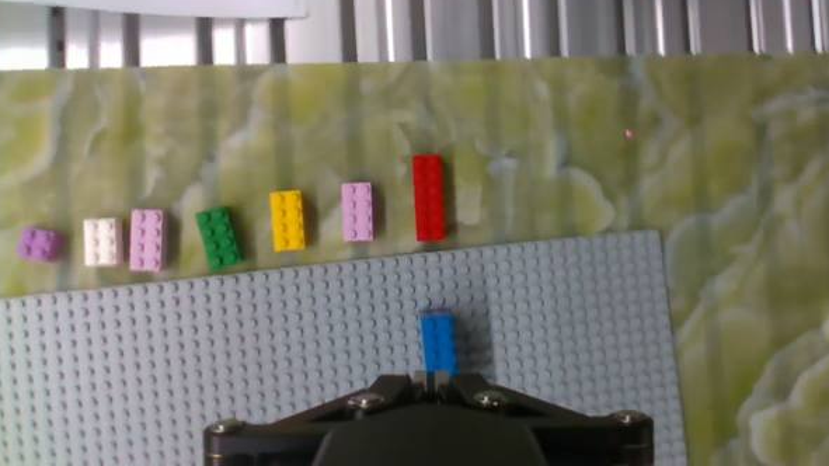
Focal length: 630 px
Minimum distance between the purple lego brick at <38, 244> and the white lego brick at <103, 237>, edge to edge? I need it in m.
0.013
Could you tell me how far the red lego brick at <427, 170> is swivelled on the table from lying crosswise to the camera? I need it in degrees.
90
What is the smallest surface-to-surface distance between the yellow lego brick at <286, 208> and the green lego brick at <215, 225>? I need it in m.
0.018
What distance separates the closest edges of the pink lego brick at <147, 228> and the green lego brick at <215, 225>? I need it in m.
0.018
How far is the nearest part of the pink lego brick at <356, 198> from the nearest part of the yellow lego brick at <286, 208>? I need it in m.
0.021
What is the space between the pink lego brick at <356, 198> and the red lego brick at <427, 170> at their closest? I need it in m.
0.023
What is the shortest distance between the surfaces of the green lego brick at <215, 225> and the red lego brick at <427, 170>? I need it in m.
0.094
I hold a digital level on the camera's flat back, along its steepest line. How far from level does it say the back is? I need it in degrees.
0
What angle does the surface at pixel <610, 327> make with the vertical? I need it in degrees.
90
